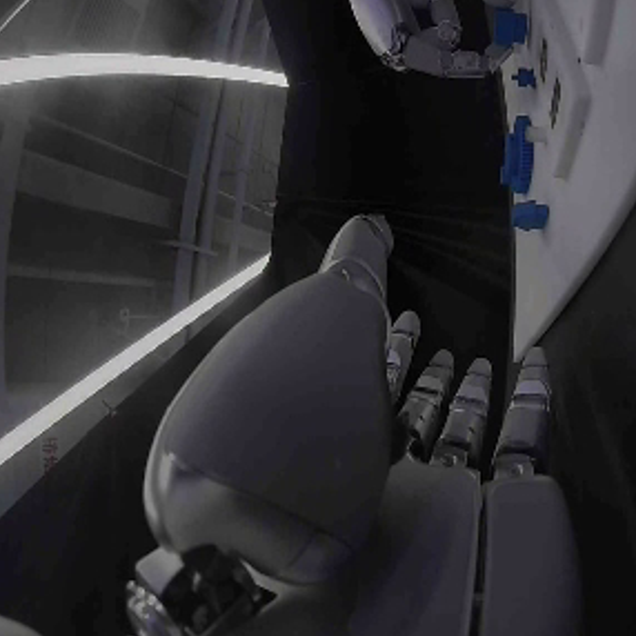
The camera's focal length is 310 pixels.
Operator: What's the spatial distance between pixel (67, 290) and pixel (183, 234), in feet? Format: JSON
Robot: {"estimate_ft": 3.1}
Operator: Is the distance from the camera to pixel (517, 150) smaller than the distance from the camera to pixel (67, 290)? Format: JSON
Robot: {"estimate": true}
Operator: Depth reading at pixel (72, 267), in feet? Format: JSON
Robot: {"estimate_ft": 5.4}
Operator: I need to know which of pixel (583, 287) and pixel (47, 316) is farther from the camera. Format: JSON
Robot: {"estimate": "pixel (47, 316)"}
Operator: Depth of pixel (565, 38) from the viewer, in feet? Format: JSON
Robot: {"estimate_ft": 0.3}
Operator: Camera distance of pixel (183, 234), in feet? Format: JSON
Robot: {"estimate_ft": 7.3}
